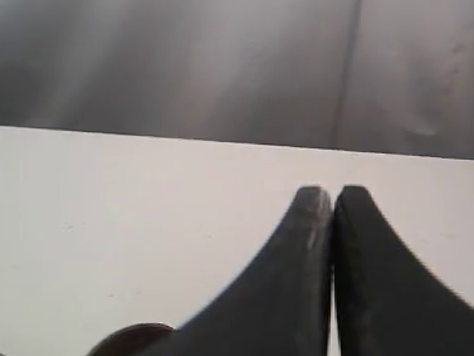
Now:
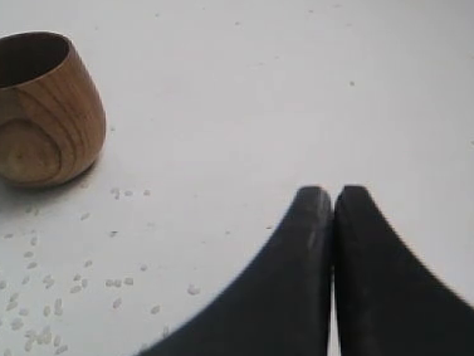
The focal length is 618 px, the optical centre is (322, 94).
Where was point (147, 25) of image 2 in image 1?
[257, 241]
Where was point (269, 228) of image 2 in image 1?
out of view
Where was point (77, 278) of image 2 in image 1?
out of view
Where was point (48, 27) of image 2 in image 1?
[163, 229]
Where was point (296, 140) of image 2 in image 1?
out of view
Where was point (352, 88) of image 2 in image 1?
out of view
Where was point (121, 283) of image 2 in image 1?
out of view
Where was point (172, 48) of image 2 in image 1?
hidden
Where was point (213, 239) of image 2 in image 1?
out of view
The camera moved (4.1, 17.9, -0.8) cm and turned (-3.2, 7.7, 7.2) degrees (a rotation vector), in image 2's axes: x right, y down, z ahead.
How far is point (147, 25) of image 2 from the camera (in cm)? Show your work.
In image 1: (257, 241)
Lens distortion: small
With the camera's turn undone = (257, 241) rotated by (3.2, -7.7, -7.2) degrees = (190, 220)
Disparity in y = 220 - 25 = 195 px
Pixels from centre = 220 - 94 = 126 px
Depth = (focal length * move down - pixels from centre * move ahead) / disparity = (618 * 17.9 - 126 * (-0.8)) / 195 = (11062.2 - (-100.8)) / 195 = 11163 / 195 = 57.2 cm
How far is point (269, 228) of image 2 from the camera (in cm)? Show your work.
In image 1: out of view, so can't triangulate
Estimated depth ≈ 36.6 cm
